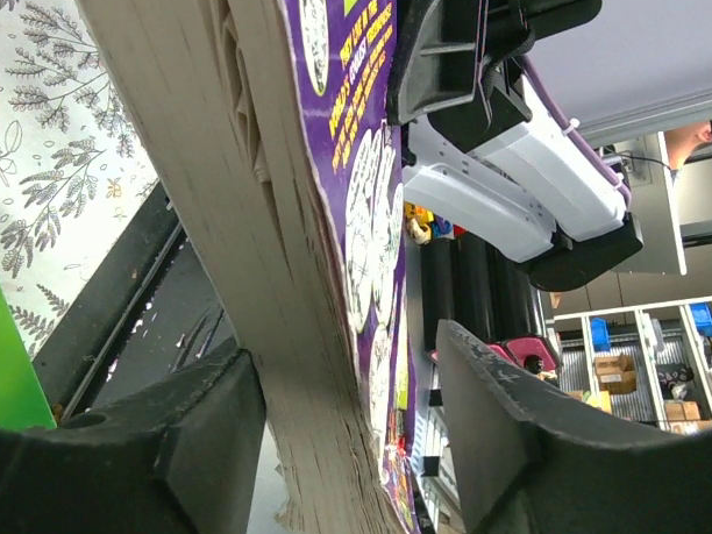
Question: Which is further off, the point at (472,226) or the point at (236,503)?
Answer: The point at (472,226)

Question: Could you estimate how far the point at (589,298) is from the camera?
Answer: About 4.458 m

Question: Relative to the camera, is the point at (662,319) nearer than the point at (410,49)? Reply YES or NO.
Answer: NO

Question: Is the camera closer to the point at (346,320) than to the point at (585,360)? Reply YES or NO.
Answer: YES

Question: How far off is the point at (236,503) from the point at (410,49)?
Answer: About 0.156 m

